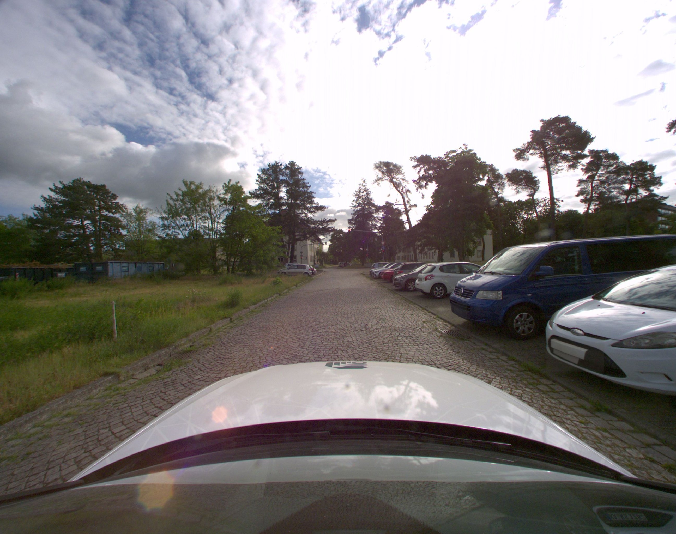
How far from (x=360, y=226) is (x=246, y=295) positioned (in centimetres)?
6437

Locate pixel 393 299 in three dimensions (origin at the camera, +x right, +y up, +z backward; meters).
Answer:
(2.10, -1.39, -10.43)

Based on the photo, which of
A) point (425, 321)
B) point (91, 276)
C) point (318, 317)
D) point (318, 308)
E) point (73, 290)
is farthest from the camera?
point (91, 276)

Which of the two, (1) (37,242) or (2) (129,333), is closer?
(2) (129,333)

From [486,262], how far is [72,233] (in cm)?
6485

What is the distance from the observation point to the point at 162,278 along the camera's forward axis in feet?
62.5

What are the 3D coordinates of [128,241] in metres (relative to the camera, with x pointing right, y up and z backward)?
(-40.93, 4.59, -48.41)

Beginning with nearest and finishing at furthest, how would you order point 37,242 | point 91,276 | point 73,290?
point 73,290 → point 91,276 → point 37,242

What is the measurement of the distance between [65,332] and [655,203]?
6429cm

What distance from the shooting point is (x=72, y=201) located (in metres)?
45.6

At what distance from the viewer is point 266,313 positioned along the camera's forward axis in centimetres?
814

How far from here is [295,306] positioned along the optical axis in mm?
9233

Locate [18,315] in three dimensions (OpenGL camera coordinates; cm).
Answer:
(-782, -119, -611)

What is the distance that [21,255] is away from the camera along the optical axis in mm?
41674

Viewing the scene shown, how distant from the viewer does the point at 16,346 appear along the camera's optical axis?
13.2 feet

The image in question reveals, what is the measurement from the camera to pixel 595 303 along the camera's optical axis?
3.63m

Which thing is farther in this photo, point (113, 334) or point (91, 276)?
point (91, 276)

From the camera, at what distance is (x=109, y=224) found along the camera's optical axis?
1877 inches

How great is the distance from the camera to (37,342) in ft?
14.6

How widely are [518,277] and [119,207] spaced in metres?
73.9

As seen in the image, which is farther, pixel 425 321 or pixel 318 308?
pixel 318 308

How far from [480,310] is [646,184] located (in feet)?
199

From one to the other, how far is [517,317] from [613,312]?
180 centimetres
